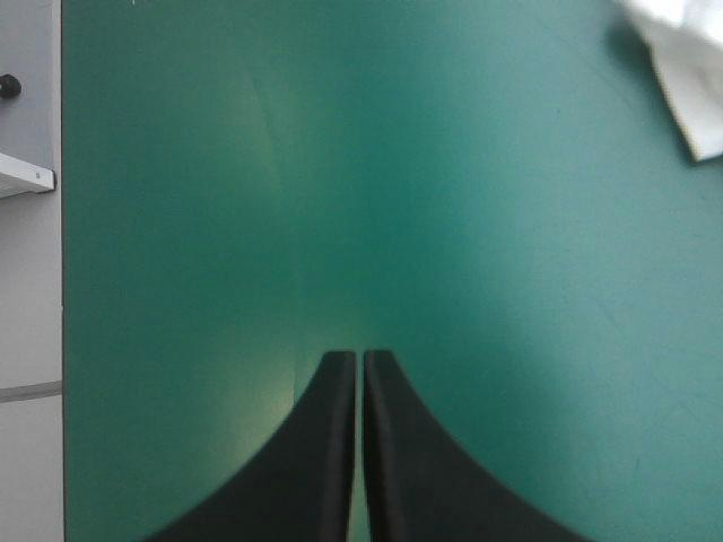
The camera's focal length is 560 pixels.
* **the T-shirt at 684,68 z distance from camera:** 14 inches
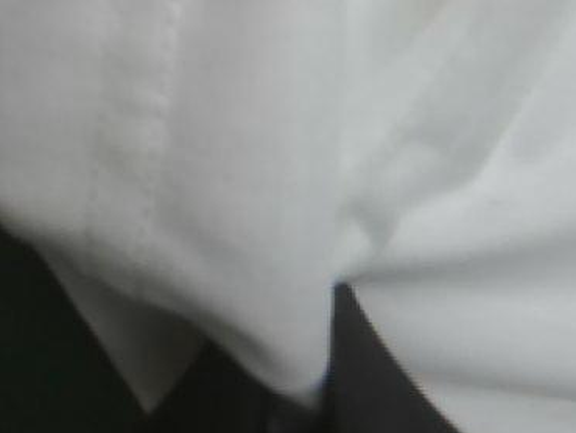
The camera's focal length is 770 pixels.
* **the point at 5,338 z distance from camera:** 5 inches
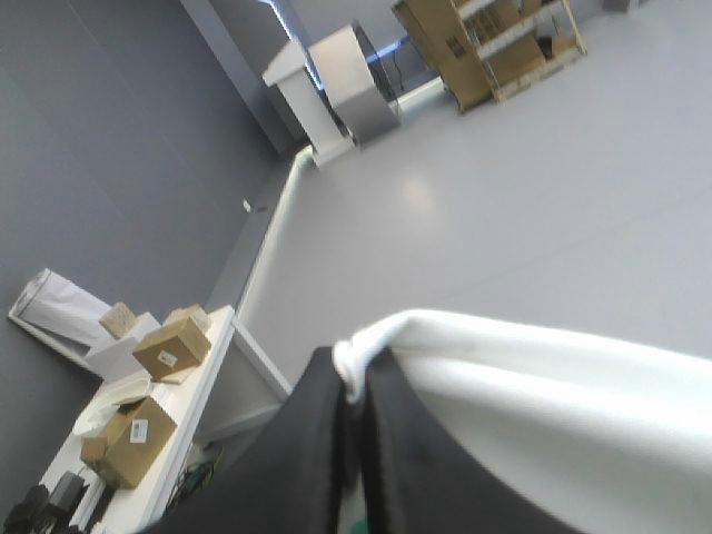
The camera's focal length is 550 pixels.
* **the point at 325,294 z distance from camera:** 125 inches
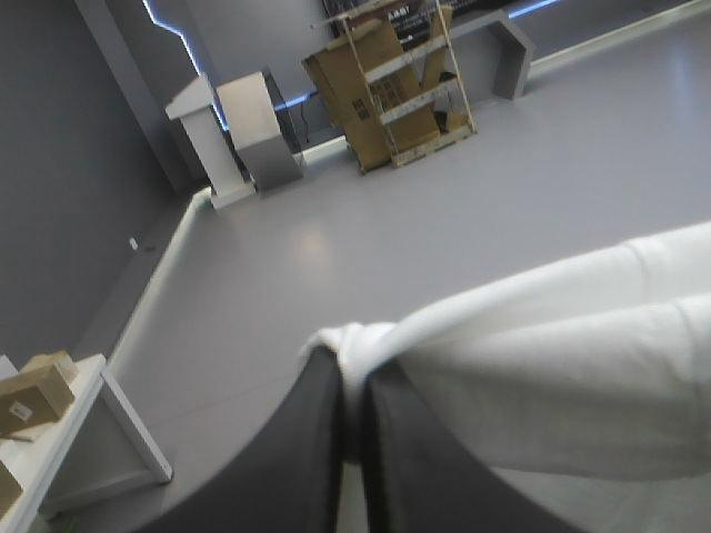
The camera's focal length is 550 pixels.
* **the point at 287,461 z distance from camera:** 3 inches
